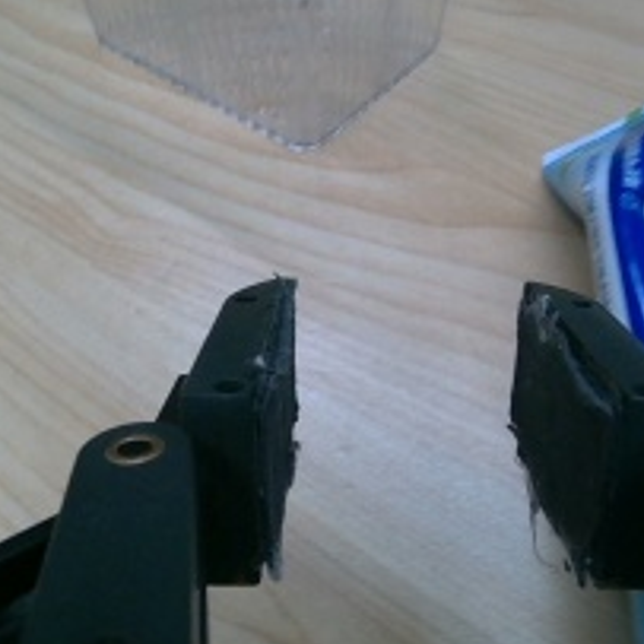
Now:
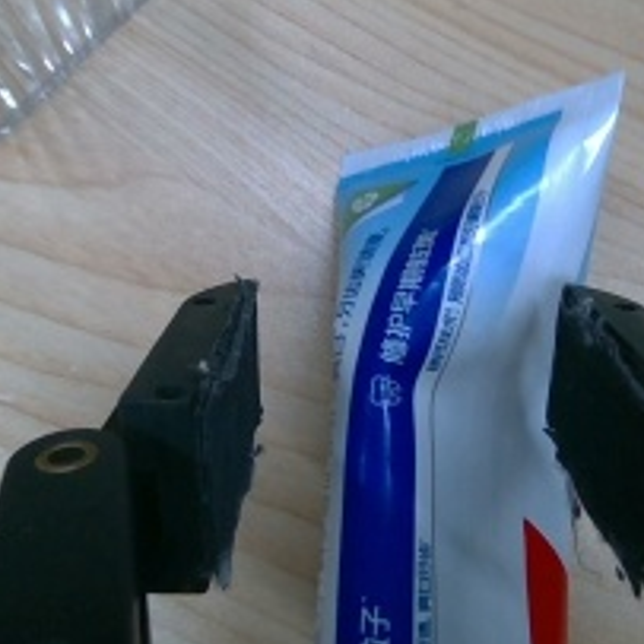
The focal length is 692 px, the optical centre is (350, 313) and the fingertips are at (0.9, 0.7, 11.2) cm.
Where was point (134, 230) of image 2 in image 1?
[411, 193]
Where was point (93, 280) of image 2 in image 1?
[387, 220]
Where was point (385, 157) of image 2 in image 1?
[578, 142]
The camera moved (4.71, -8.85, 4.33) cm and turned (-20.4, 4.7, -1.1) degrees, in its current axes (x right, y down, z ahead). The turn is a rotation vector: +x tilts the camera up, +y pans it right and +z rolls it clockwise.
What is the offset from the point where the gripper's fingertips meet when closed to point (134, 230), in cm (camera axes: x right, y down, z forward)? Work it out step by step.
Same point in image 1: (411, 193)
Lens distortion: small
With the camera's turn undone = (411, 193) rotated by (20.4, -4.7, 1.1) degrees = (363, -88)
Shift in y = -88 - 230 = -318 px
Pixels from centre = -88 - 313 = -401 px
Depth = (focal length * move down - pixels from centre * move ahead) / shift = (692 * (-8.85) - (-401) * 4.33) / (-318) = (-6124.2 - (-1736.33)) / (-318) = -4387.87 / (-318) = 13.8 cm
Right of the camera = (x - centre x) * depth / focal length = (134 - 350) * 13.8 / 692 = -4.3 cm
Down from the camera = (y - centre y) * depth / focal length = (230 - 313) * 13.8 / 692 = -1.7 cm
From the fingertips = (right, down, depth) - fingertips = (-4.3, -1.7, 13.8) - (0.9, 0.7, 11.2) = (-5.2, -2.4, 2.6) cm
If I closed now, would that point be between the fingertips? no
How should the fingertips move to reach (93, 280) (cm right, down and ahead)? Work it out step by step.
Same point in image 1: (387, 220)
Lens distortion: small
With the camera's turn undone = (387, 220) rotated by (20.4, -4.7, 1.1) degrees = (335, -55)
Shift in y = -55 - 280 = -335 px
Pixels from centre = -55 - 313 = -368 px
Depth = (focal length * move down - pixels from centre * move ahead) / shift = (692 * (-8.85) - (-368) * 4.33) / (-335) = (-6124.2 - (-1593.44)) / (-335) = -4530.76 / (-335) = 13.5 cm
Right of the camera = (x - centre x) * depth / focal length = (93 - 350) * 13.5 / 692 = -5.0 cm
Down from the camera = (y - centre y) * depth / focal length = (280 - 313) * 13.5 / 692 = -0.6 cm
From the fingertips = (right, down, depth) - fingertips = (-5.0, -0.6, 13.5) - (0.9, 0.7, 11.2) = (-5.9, -1.3, 2.3) cm
If I closed now, would that point be between the fingertips? no
